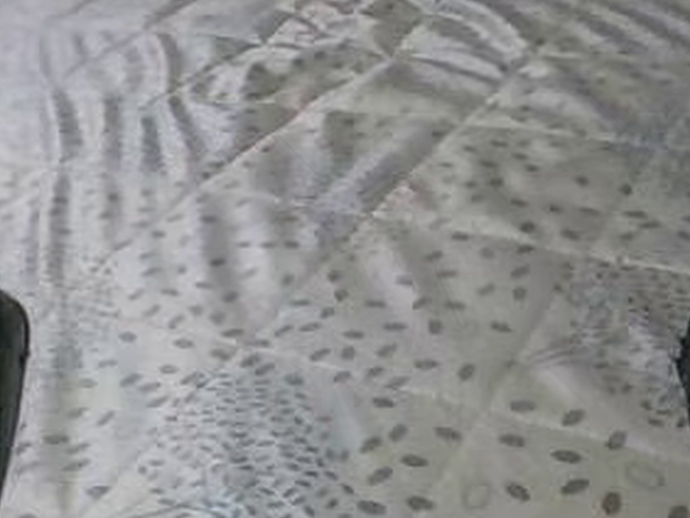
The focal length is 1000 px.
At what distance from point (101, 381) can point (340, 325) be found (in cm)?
9.2

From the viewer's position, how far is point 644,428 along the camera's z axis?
31.8 cm

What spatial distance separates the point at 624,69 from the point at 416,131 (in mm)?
123

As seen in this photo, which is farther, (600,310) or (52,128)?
(52,128)

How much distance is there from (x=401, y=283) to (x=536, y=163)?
0.365 ft

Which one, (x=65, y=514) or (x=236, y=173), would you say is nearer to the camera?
(x=65, y=514)

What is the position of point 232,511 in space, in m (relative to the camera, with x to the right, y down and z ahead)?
(-0.035, 0.078, 0.305)

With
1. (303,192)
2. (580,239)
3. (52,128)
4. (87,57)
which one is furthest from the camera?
(87,57)

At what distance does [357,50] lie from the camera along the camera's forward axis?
0.619 meters

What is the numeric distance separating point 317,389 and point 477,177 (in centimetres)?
15.8

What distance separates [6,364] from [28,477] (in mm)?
253

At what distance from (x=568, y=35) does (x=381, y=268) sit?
0.259 metres

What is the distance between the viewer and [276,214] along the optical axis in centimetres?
45.9

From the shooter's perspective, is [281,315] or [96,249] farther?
[96,249]

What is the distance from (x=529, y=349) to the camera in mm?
356

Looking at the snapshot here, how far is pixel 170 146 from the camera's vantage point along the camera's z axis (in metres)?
0.536

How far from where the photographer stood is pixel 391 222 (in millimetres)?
440

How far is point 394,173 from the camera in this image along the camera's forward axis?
1.574ft

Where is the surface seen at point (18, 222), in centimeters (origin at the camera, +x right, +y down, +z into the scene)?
(-16.2, -1.8, 48.4)

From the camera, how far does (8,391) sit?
9.4 centimetres

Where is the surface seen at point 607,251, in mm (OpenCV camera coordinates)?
(104, -3, 402)

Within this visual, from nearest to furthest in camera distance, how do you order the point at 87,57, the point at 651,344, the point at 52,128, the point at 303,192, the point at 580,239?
the point at 651,344
the point at 580,239
the point at 303,192
the point at 52,128
the point at 87,57

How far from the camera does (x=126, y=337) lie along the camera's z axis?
389 mm
